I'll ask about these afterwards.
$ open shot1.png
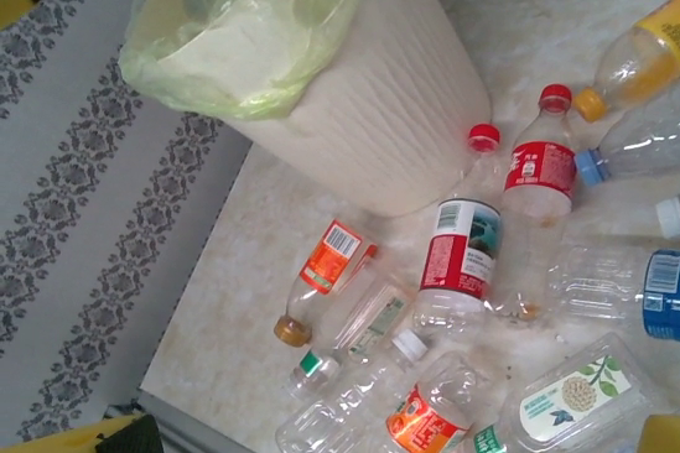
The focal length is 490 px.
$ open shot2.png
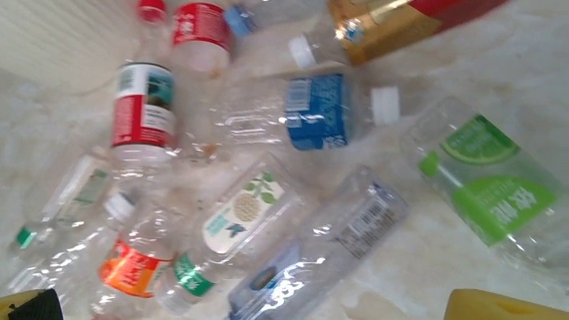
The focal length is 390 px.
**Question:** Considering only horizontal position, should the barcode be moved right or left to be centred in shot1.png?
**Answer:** left

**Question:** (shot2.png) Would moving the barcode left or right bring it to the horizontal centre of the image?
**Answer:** left

